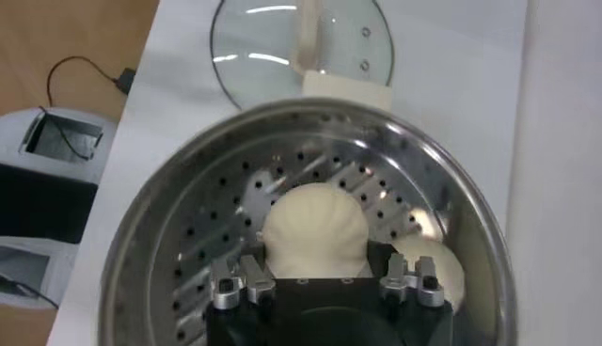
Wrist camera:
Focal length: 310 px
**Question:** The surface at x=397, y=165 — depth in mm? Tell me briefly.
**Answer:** It's 296 millimetres away.

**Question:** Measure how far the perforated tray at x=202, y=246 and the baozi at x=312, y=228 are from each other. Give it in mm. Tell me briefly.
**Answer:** About 116 millimetres apart.

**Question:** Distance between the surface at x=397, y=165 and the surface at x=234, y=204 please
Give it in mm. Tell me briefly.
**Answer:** ~158 millimetres

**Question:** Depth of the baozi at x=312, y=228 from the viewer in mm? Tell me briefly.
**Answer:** Close to 221 millimetres.

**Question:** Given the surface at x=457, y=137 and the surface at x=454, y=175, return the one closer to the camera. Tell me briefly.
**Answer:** The surface at x=454, y=175 is nearer.

